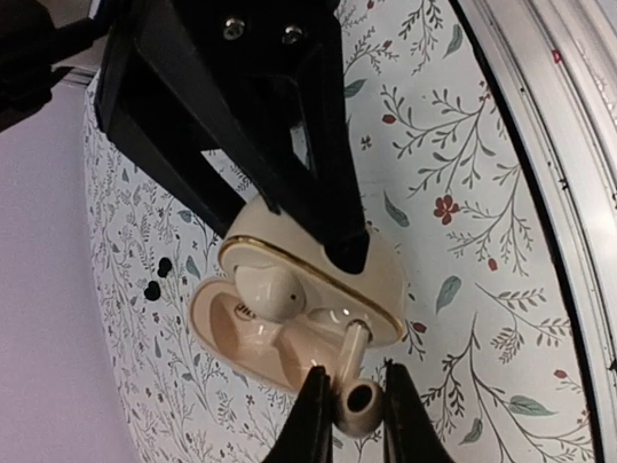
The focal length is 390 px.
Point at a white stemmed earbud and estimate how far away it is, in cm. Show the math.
Location: (271, 291)
Endpoints: (239, 294), (305, 294)
Size in the image = 305 - 239 = 66 px
Physical size ≈ 1.6 cm
Depth = focal length × physical size / size in the image = 390 × 1.6 / 66 = 9.5 cm
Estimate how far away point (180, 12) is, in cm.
8.3
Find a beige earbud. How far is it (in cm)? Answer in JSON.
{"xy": [357, 416], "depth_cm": 7.0}
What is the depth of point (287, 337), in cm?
10.0
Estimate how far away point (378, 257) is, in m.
0.104
